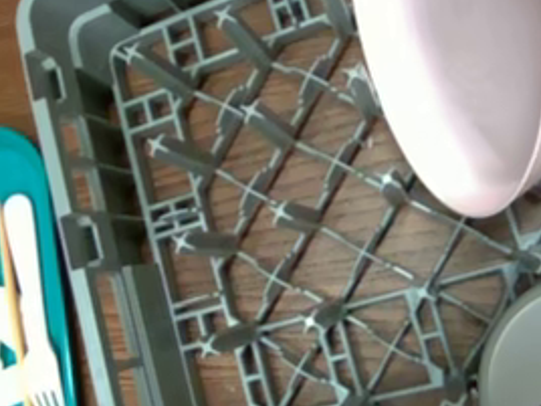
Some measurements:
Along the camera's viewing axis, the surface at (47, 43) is 36.3 cm out.
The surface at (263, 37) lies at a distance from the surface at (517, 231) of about 18.7 cm.
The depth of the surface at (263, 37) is 41.0 cm.
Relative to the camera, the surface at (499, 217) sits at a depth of 36.6 cm.
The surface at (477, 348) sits 35.9 cm from the camera.
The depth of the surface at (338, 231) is 39.5 cm.
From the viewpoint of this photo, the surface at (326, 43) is 40.1 cm away.
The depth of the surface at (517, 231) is 36.2 cm.
